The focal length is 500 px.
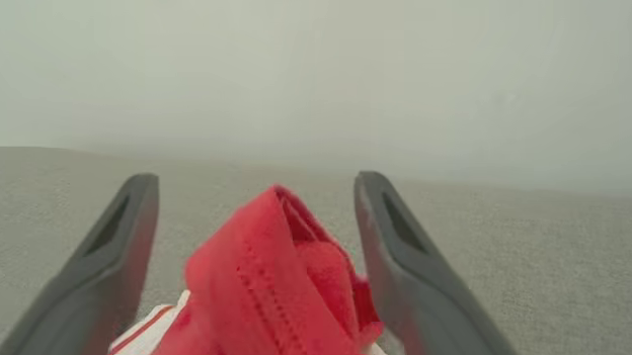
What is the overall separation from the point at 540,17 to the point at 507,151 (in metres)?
0.125

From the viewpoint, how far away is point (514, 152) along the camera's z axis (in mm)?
465

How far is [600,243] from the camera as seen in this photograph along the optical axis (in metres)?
0.277

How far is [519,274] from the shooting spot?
0.259 meters

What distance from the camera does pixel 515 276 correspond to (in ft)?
0.845

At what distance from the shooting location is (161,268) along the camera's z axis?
0.871ft

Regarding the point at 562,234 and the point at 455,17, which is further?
the point at 455,17

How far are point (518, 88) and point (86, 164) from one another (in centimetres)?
35.7

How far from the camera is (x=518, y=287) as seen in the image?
25.2 centimetres

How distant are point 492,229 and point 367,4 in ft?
0.733

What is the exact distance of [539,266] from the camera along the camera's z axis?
0.263 meters

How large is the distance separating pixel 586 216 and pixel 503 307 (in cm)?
9.5

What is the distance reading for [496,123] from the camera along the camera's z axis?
45.4 centimetres

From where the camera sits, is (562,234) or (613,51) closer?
(562,234)

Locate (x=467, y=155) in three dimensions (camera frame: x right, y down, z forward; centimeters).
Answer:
(14.1, -2.2, 47.9)

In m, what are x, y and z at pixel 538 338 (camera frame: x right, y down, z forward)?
(0.095, 0.069, 0.228)

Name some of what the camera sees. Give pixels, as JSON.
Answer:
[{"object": "jersey", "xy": [254, 337]}]
